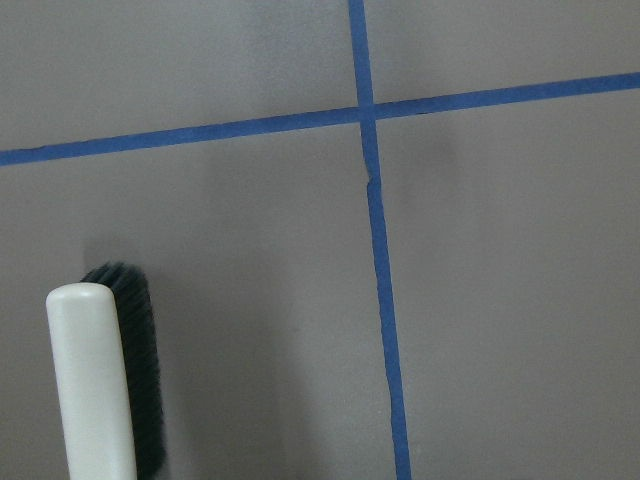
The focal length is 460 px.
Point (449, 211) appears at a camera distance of 30.4cm.
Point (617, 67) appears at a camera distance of 29.3cm.
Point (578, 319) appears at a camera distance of 30.7cm.
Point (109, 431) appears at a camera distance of 27.4cm.
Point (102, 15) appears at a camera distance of 30.3cm.
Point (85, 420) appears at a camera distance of 27.2cm.
